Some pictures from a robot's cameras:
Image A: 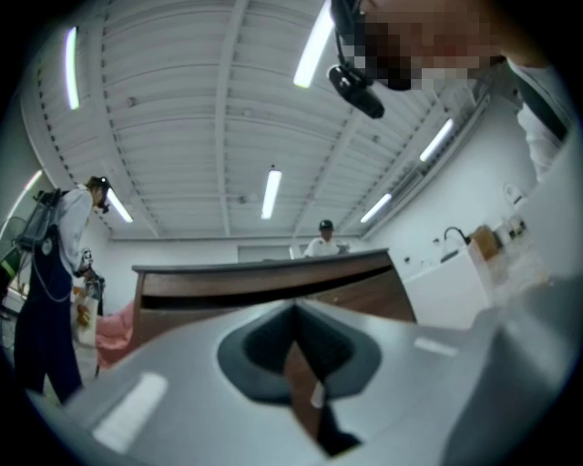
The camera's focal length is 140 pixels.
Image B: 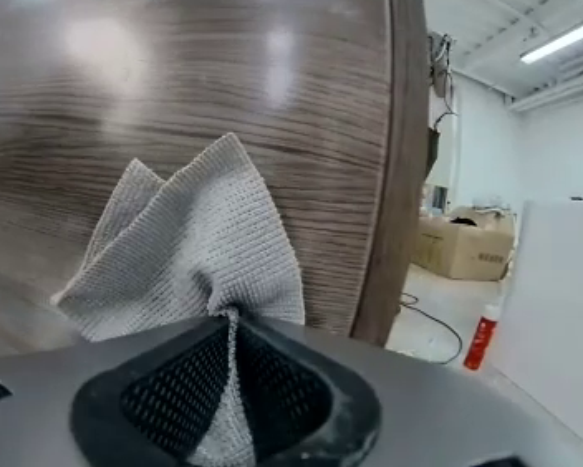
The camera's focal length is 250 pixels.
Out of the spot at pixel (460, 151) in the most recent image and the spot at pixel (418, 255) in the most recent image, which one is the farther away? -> The spot at pixel (460, 151) in the most recent image
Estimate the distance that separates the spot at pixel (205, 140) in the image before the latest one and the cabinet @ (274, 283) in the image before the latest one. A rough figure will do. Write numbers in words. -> Two hundred thirty-three centimetres
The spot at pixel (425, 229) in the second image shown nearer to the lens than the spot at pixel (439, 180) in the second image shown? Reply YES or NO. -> YES
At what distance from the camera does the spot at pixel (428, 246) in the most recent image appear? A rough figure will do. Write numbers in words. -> Two hundred thirty-five centimetres
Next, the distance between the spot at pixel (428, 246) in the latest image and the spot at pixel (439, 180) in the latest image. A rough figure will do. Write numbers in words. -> One hundred seventy-seven centimetres
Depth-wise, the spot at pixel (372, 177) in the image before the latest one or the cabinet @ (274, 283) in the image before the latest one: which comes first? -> The cabinet @ (274, 283) in the image before the latest one
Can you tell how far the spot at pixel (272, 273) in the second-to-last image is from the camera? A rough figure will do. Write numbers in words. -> Thirty centimetres
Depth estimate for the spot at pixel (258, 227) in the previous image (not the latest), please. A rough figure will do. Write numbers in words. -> Three hundred seventy-one centimetres
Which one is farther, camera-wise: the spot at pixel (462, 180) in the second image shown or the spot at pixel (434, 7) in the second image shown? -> The spot at pixel (462, 180) in the second image shown
